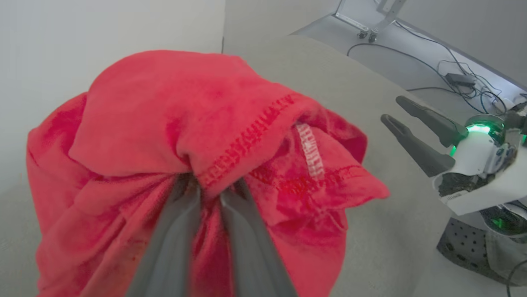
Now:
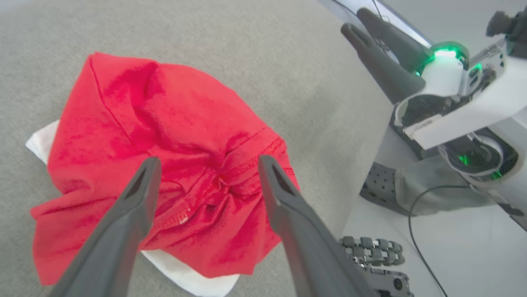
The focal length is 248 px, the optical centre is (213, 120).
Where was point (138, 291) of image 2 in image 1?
out of view
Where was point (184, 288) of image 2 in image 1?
out of view
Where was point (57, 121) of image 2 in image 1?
hidden
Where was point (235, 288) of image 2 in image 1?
out of view
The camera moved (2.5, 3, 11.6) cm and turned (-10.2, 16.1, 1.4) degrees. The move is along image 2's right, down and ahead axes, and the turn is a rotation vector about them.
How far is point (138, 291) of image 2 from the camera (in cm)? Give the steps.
Same point in image 1: out of view, so can't triangulate
Depth ≈ 20.2 cm
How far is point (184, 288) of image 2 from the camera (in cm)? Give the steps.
Same point in image 1: out of view, so can't triangulate
Depth ≈ 21.1 cm
